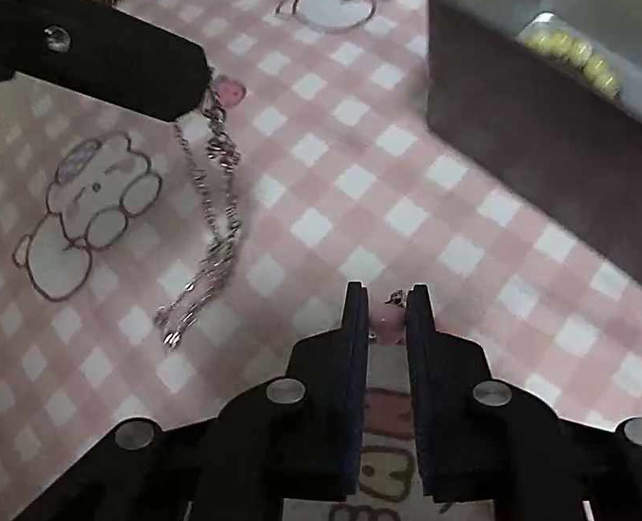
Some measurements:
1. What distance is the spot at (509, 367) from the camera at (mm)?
145 millimetres.
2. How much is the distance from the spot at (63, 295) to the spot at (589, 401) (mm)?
199 millimetres.
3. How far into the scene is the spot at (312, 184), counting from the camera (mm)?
184 millimetres.
